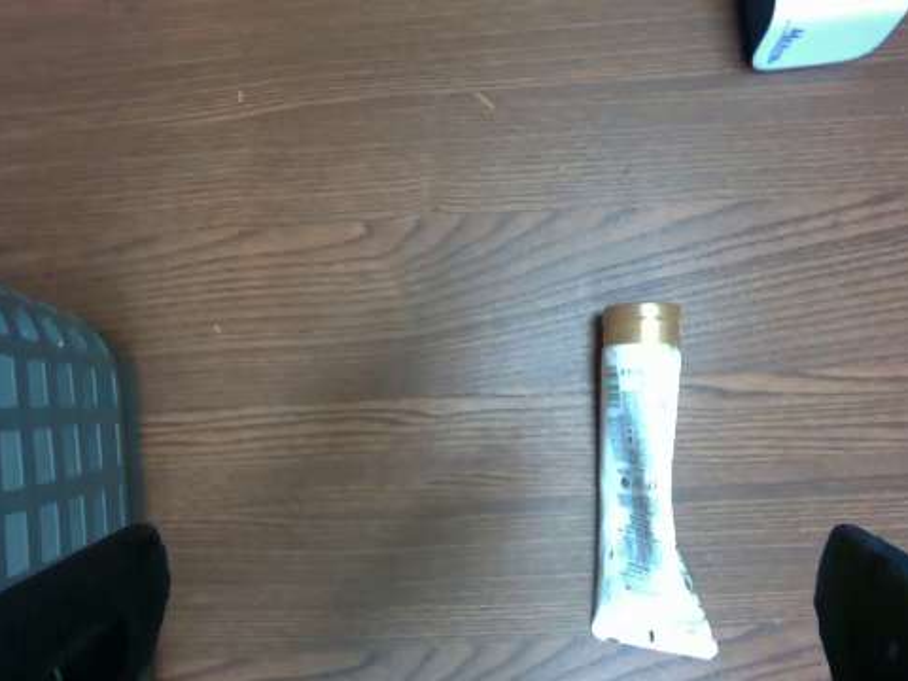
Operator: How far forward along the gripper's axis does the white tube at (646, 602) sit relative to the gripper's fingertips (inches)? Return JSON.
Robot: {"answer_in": 7.4}
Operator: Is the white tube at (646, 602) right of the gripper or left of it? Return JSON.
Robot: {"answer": "right"}
